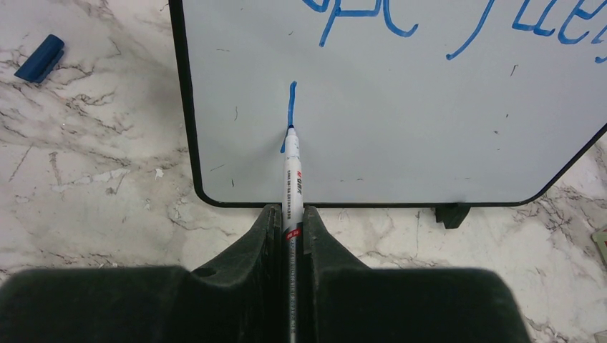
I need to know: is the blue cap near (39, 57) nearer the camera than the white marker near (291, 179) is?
no
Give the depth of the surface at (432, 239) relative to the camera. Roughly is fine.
29 centimetres or so.
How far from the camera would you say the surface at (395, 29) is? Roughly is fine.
16 centimetres or so.
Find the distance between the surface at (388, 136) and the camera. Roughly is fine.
About 21 centimetres from the camera.
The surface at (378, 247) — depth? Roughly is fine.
It's about 28 centimetres away.
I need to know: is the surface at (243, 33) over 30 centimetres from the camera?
no
